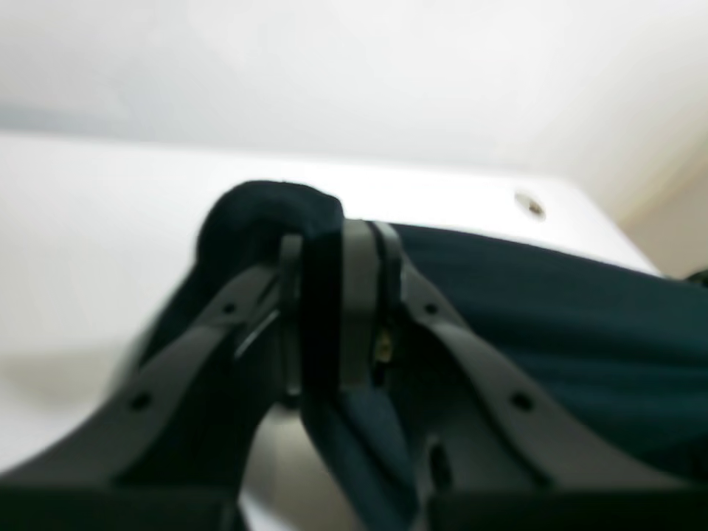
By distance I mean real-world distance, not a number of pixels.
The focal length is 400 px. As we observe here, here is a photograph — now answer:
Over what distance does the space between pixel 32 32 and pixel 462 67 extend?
46.3 centimetres

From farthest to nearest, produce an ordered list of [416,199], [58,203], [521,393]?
[416,199] > [58,203] > [521,393]

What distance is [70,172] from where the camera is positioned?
373 mm

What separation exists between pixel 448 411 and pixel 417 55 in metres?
0.499

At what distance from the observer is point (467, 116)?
578 millimetres

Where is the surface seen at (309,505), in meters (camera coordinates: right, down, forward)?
(-0.031, 0.166, 0.273)

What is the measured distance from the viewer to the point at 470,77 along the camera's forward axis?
53.0 centimetres

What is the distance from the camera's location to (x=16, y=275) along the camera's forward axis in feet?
0.966

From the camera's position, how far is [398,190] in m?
0.539

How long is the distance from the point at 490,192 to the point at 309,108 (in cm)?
30.0

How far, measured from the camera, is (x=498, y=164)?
66.8 centimetres

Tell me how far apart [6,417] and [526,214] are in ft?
2.055

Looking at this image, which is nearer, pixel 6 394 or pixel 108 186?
pixel 6 394

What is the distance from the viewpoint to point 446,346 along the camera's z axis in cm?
7.6

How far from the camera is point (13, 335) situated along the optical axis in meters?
0.269

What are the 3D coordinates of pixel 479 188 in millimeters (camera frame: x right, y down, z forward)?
(187, -115, 611)

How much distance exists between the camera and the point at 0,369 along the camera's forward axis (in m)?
0.253

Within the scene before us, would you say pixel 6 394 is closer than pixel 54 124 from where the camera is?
Yes

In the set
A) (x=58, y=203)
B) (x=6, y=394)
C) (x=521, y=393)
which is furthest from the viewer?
(x=58, y=203)

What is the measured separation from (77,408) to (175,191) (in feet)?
0.745

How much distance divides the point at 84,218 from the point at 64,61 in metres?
0.162

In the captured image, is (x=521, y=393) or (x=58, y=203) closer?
(x=521, y=393)

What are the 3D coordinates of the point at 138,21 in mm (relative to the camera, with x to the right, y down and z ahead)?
(-205, -232, 371)
